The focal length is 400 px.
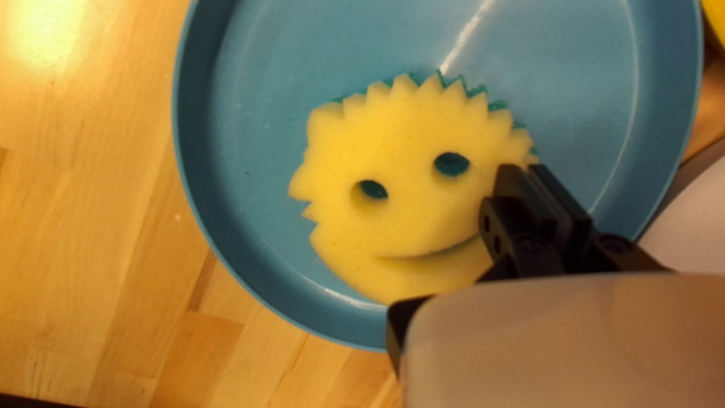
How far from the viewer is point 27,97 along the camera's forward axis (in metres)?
0.175

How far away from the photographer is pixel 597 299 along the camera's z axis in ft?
0.244

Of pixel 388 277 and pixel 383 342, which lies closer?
pixel 388 277

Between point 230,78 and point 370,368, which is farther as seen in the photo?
point 370,368

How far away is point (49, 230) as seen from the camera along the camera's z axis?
0.200 metres

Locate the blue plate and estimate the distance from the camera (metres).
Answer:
(238,170), 0.199 metres

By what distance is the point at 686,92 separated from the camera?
7.79 inches

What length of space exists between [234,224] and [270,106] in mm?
63

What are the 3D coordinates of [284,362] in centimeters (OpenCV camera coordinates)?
(-4.8, 10.3, 25.8)

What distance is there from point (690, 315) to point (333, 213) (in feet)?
0.387

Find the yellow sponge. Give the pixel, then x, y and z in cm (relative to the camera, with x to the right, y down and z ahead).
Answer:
(397, 192), at (1.5, -0.4, 16.0)

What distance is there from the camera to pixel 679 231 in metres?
0.259

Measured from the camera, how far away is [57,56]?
0.559ft

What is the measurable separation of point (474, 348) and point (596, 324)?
0.86 inches

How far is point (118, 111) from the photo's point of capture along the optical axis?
183mm

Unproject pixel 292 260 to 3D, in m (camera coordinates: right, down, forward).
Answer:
(-0.037, 0.032, 0.223)

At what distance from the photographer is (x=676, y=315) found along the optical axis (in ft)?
0.232

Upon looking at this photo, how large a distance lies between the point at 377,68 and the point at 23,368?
0.260m

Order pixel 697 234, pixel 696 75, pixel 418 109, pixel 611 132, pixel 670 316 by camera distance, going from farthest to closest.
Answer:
pixel 697 234 → pixel 611 132 → pixel 696 75 → pixel 418 109 → pixel 670 316
